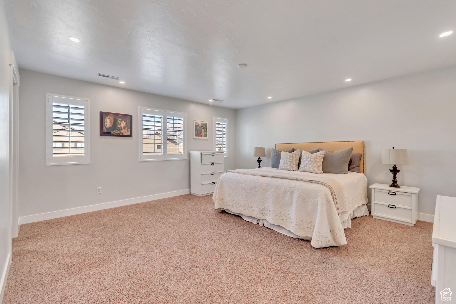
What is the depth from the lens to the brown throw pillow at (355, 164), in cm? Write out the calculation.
Edges: (355, 153), (354, 171)
Physical size across the view ≈ 32.5 cm
Apparent size = √((355 − 354)² + (171 − 153)²) = 18 px
Focal length ≈ 200 px
Distance from the camera = focal length × physical size ÷ apparent size = 200 × 32.5 ÷ 18 = 361.1 cm
